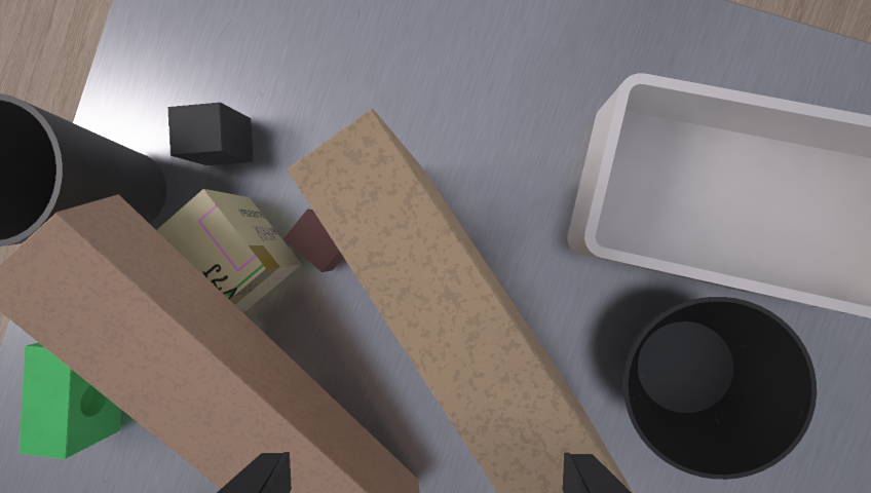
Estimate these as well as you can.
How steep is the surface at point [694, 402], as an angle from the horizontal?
about 0°
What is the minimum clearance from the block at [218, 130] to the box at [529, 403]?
about 82 mm
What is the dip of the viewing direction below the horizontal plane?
about 84°
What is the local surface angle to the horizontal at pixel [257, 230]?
about 90°
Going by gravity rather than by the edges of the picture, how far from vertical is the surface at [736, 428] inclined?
about 25°
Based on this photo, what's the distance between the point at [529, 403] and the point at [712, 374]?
about 174 mm
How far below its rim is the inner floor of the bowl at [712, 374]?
about 40 mm
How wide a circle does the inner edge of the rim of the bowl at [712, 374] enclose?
about 88 mm
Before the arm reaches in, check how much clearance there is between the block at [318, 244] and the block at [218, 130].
about 54 mm
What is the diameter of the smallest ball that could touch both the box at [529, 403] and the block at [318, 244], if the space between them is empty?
about 23 mm
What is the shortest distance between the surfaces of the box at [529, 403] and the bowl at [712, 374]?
about 18 mm
